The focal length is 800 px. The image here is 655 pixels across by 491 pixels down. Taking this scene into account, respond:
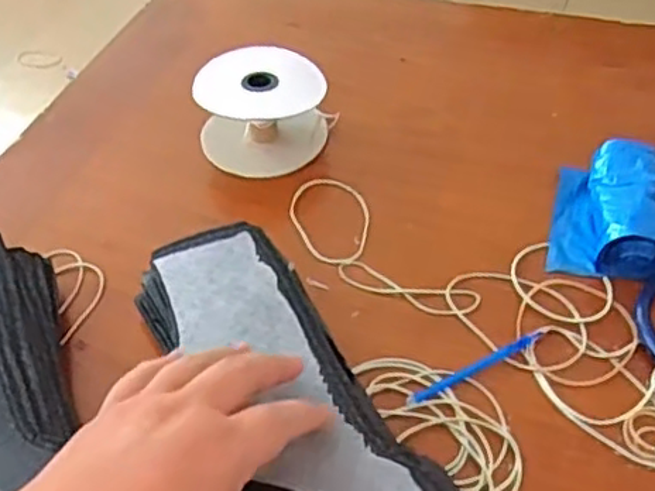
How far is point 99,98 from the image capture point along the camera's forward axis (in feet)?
2.266

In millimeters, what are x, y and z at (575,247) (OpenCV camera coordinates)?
(169, 1, 553)

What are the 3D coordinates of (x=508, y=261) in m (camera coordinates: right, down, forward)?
(0.122, 0.011, 0.545)

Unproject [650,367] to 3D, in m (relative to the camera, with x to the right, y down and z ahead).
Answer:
(0.192, 0.073, 0.485)

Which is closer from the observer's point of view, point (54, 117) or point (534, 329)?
point (534, 329)

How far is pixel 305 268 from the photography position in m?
0.546

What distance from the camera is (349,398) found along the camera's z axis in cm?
41.3

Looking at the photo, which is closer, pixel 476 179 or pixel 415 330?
pixel 415 330

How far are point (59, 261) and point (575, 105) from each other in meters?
0.428

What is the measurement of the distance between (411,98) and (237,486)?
1.409 ft

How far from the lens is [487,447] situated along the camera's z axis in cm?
45.0

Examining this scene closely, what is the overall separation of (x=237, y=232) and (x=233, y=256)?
0.022 metres

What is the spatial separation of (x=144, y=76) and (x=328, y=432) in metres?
0.437

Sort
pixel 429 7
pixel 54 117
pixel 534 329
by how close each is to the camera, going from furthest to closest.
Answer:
pixel 429 7
pixel 54 117
pixel 534 329

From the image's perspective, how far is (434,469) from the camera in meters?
0.386

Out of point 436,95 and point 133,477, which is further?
point 436,95

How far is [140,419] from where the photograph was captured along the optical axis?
334 mm

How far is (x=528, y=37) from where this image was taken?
733 mm

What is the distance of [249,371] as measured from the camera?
0.369m

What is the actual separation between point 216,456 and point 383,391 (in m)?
0.168

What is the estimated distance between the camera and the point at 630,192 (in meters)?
0.541

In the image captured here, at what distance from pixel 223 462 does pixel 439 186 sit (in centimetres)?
32.5

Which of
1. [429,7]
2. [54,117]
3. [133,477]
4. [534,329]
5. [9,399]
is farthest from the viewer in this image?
[429,7]
